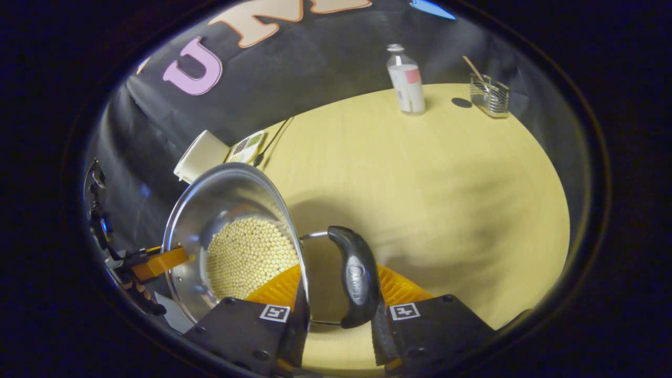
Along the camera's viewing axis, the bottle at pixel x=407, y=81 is 22.8 cm out.
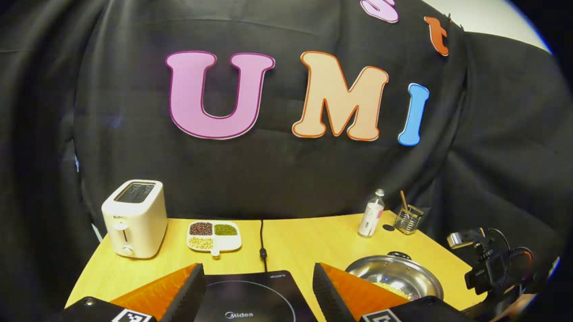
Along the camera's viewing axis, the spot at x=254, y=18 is 51.5 cm out.
